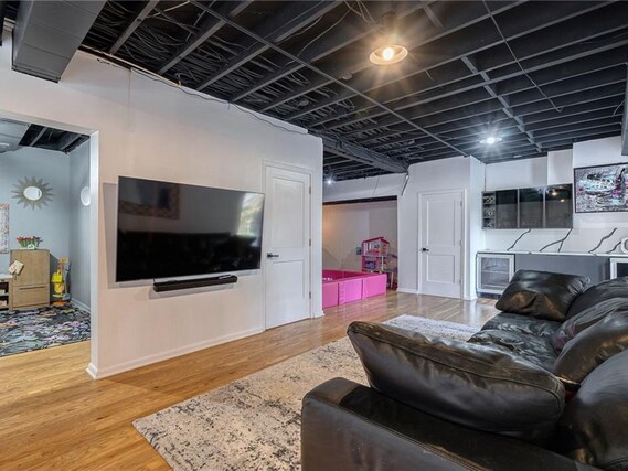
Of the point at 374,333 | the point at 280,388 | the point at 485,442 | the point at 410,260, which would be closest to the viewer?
the point at 485,442

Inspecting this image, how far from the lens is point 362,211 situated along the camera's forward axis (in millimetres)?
9313

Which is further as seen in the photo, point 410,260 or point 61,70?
point 410,260

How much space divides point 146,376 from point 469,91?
14.7 ft

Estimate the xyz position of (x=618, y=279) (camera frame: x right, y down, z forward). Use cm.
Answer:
(247, 36, 272)

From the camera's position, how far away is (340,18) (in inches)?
98.1

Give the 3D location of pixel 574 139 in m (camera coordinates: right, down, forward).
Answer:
(4.20, -1.55, 5.38)

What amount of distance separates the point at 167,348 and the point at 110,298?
2.48 ft

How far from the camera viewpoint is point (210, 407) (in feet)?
7.37

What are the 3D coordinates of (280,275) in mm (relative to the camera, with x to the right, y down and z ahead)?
(-453, 538, 4324)

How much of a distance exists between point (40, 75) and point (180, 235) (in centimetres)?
163

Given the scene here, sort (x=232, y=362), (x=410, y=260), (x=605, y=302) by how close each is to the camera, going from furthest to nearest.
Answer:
(x=410, y=260), (x=232, y=362), (x=605, y=302)

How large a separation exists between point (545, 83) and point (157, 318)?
4.56 meters

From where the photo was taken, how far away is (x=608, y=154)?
5192mm

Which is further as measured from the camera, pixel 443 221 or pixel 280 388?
pixel 443 221

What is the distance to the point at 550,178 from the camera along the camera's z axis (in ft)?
19.7

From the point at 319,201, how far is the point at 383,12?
2924 mm

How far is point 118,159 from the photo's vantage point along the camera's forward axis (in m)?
2.83

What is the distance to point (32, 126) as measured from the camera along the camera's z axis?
177 inches

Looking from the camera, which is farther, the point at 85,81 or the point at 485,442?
the point at 85,81

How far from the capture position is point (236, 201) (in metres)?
3.57

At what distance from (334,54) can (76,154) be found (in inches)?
199

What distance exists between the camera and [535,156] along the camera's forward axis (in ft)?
20.6
